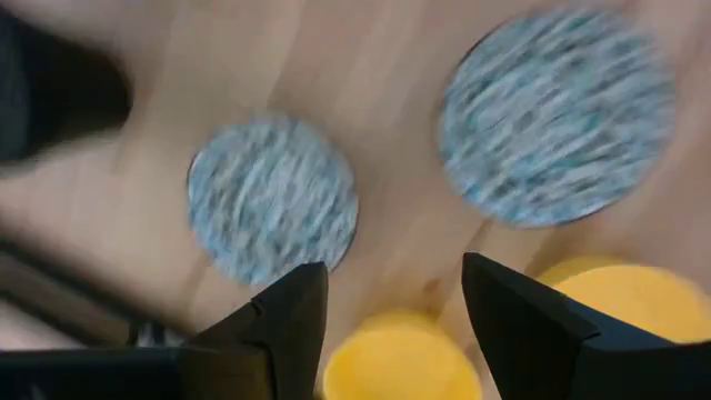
How far does the point at (x=340, y=81) sit from the point at (x=666, y=161)?
[A] 38.6 cm [B] 8.3 cm [C] 23.2 cm [D] 13.9 cm
Answer: [C]
Can you estimate how far the point at (x=27, y=299) is from the point at (x=86, y=297)?
[A] 19.7 cm [B] 33.1 cm [C] 11.8 cm [D] 7.0 cm
Answer: [D]
Between the point at (x=90, y=327) and the point at (x=496, y=226), which is at greater depth?
[A] the point at (x=90, y=327) [B] the point at (x=496, y=226)
Answer: [A]
Estimate how far from the lens the point at (x=27, y=299) is.
[A] 19.1 cm [B] 36.3 cm
Answer: [B]
Ranking the point at (x=73, y=358) and the point at (x=340, y=81) by distance from the camera, which comes out farther?
[A] the point at (x=340, y=81) [B] the point at (x=73, y=358)
Answer: [A]
How much distance separates the camera from the point at (x=86, y=297)?
[A] 71.1 cm [B] 50.0 cm [C] 35.1 cm
Answer: [C]
What is the direct line distance between the point at (x=73, y=358) and the point at (x=90, y=327)?
[A] 20.4 cm [B] 41.7 cm
Answer: [B]
The point at (x=666, y=161) — depth?
[A] 24.2 cm [B] 9.3 cm [C] 15.0 cm [D] 39.1 cm
Answer: [A]
